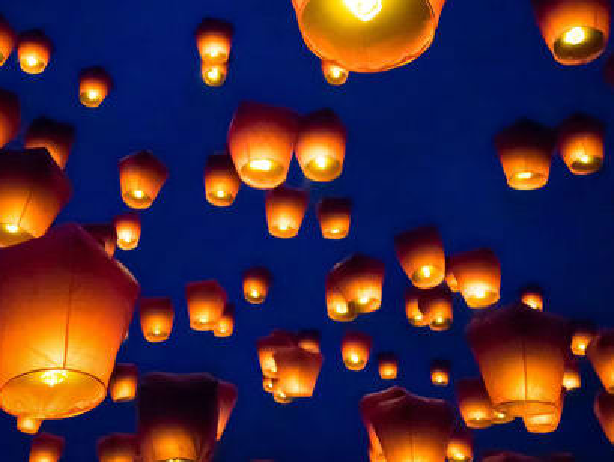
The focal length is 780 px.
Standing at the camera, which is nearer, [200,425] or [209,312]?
[200,425]

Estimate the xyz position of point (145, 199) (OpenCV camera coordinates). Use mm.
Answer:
(-1344, -264, 6422)

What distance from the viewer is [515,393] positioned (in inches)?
185

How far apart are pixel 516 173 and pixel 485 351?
1.57 metres

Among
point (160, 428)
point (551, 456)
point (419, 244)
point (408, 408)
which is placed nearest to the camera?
point (160, 428)

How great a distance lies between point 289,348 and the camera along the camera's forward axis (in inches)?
290

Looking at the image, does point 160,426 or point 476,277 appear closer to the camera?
point 160,426

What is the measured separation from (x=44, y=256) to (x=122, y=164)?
3518 millimetres

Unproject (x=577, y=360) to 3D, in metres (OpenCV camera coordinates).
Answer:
(3.21, 1.53, 9.52)

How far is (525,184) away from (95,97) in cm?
358

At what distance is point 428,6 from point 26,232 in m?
2.95

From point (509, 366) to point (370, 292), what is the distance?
6.84ft

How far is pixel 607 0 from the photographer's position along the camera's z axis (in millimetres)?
4487

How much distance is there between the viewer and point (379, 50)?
2.43m

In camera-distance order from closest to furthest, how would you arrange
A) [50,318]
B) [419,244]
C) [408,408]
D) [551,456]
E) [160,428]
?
1. [50,318]
2. [160,428]
3. [408,408]
4. [419,244]
5. [551,456]

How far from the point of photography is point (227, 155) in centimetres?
671

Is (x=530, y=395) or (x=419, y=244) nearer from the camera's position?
(x=530, y=395)

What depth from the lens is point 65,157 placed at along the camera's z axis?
6.57 m

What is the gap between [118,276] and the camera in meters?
3.07

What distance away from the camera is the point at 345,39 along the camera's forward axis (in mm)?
2427

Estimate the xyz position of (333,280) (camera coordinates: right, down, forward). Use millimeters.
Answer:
(226, 429, 6846)

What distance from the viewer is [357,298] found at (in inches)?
262

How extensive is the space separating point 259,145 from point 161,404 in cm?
174
